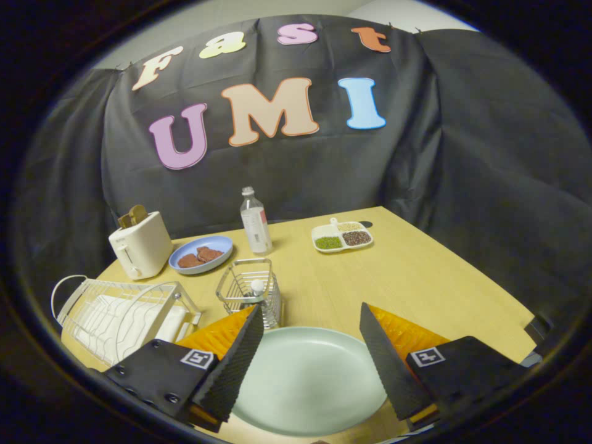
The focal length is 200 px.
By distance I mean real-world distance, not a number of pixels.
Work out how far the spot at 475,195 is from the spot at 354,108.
68.4 cm

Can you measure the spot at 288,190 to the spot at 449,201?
76.5 cm

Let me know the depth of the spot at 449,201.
75.8 cm

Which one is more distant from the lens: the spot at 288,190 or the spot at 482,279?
the spot at 288,190

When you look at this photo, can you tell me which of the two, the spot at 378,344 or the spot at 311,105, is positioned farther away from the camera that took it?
the spot at 311,105

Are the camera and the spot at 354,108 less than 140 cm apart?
yes

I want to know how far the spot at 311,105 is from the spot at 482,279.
88.9 cm

